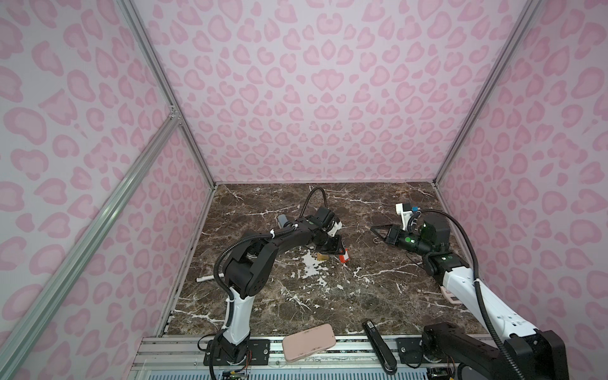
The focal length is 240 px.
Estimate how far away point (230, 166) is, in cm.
119.0
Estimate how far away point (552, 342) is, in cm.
40.0
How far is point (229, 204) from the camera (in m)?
1.150
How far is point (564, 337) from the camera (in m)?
0.656
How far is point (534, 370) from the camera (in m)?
0.392
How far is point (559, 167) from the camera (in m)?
0.671
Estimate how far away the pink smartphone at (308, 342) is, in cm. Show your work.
Edge pixels: (281, 351), (335, 333)
Actual size ≈ 17.6 cm
Apparent size = √((335 − 281)² + (351 − 333)²) = 57 px
Depth = focal length × actual size / apparent size = 240 × 17.6 / 57 = 74.1 cm
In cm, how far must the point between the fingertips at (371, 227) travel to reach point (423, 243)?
16.9
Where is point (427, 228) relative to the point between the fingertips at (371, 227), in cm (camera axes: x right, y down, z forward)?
11.1, -1.5, -15.3
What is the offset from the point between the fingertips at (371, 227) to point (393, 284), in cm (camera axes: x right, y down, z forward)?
10.9, 22.3, 10.5
